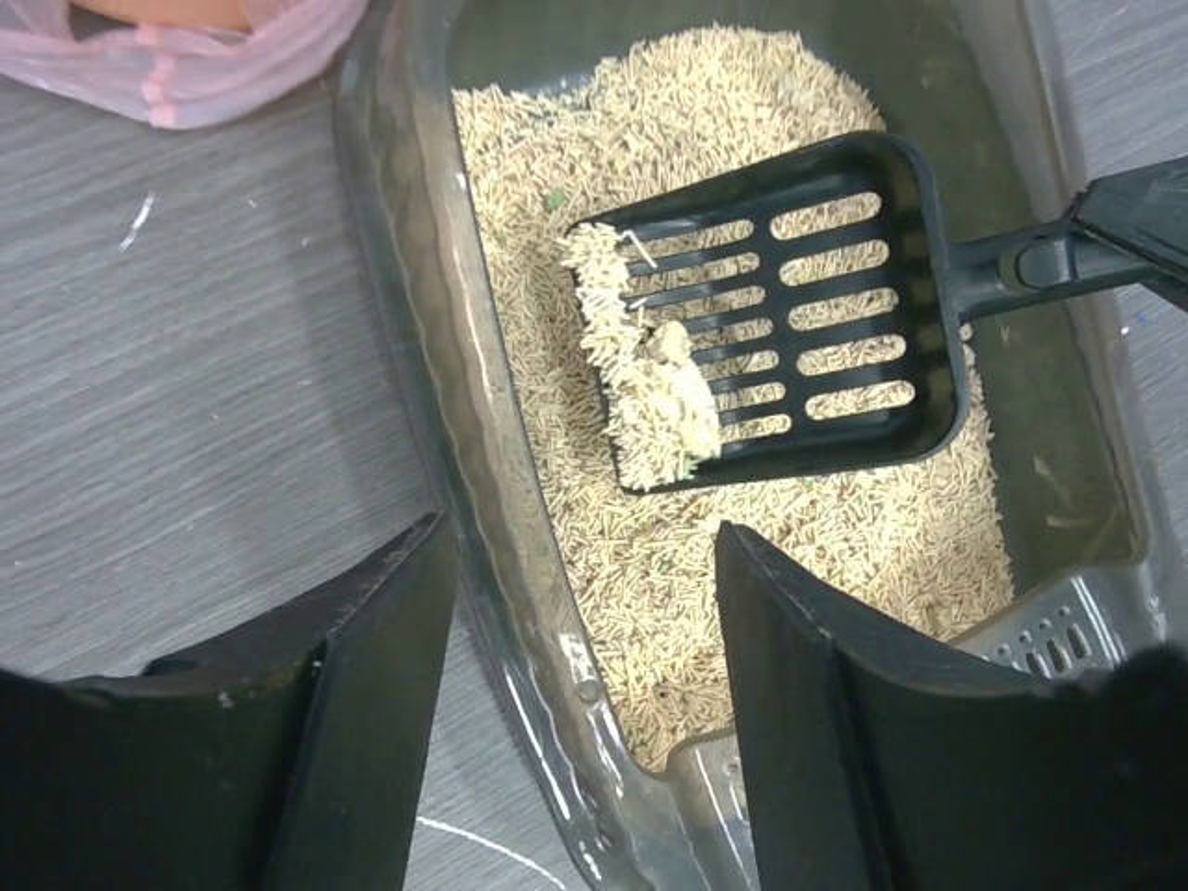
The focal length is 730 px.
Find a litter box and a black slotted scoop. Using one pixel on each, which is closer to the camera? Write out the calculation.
Litter box: pixel (962, 78), depth ≈ 28.2 cm
Black slotted scoop: pixel (799, 416), depth ≈ 23.7 cm
Comparison: 23.7 < 28.2
Closer to the camera: black slotted scoop
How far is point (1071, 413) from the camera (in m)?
0.297
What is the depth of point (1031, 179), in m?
0.277
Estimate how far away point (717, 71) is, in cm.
32.1
